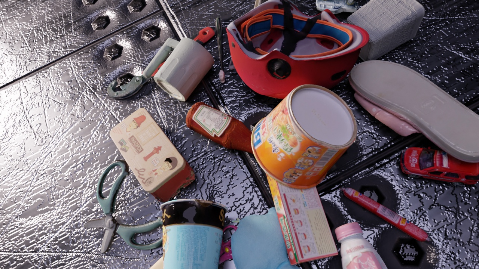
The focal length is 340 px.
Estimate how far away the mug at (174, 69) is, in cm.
71.3
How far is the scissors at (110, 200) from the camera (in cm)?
61.8
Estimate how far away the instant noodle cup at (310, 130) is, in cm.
55.8
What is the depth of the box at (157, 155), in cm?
64.5
